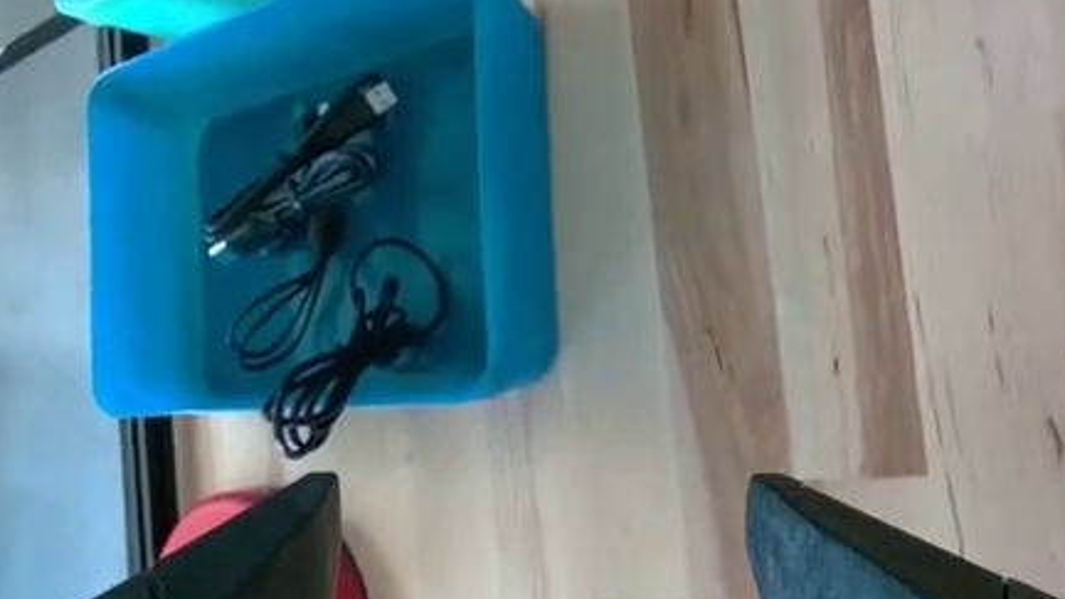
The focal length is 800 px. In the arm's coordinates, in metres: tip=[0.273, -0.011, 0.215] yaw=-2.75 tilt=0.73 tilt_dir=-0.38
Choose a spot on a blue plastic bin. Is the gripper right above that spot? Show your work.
Blue plastic bin: at (415, 18)
Spot straight below the gripper: (828, 506)
Gap right in the image ≈ -0.156 m
Gap up in the image ≈ 0.224 m
Image right, in the arm's axes = (cos(yaw), sin(yaw)) = (cos(-2.75), sin(-2.75)) = (-0.924, -0.382)
Image up, in the arm's axes = (-sin(yaw), cos(yaw)) = (0.382, -0.924)
Move = gap right × image right + gap up × image up = -0.156 × (-0.924, -0.382) + 0.224 × (0.382, -0.924) = (0.230, -0.147) m
Target = tip + move = (0.273, -0.011) + (0.230, -0.147) = (0.503, -0.158) m
Distance to move = √(0.230² + (-0.147)²) = 0.273 m
Lined up (within 0.02 m)? 0.273 ≥ 0.02, so no
